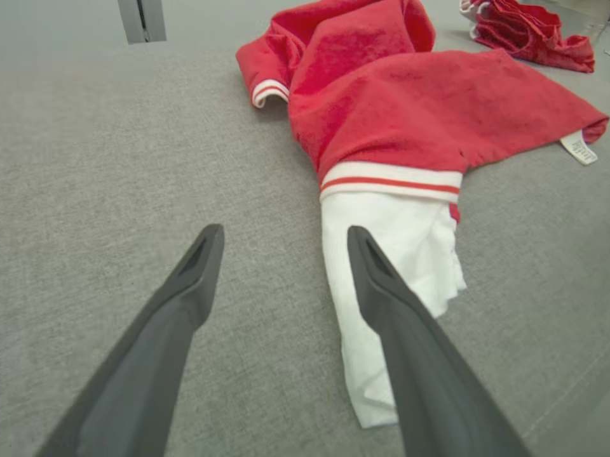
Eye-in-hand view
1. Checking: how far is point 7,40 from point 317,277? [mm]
Around 695 mm.
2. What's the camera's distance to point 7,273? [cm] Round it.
13 cm or so.
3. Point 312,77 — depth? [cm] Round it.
I'd say 20 cm.
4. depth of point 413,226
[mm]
Its depth is about 154 mm.
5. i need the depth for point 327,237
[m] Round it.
Estimated at 0.15 m.
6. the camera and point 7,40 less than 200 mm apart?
No
